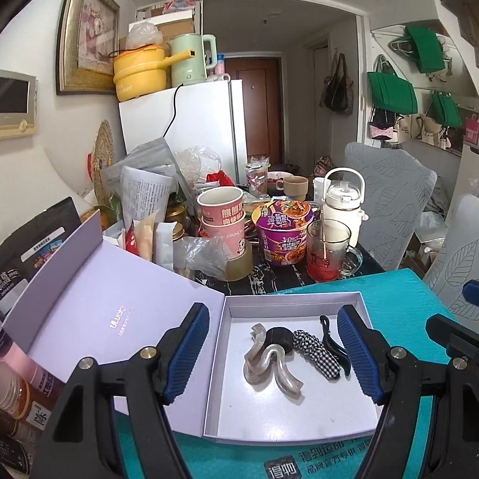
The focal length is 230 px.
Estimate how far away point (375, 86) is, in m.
1.26
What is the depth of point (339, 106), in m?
1.72
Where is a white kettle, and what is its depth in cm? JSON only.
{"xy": [341, 196], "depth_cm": 45.5}
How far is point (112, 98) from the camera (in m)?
0.66
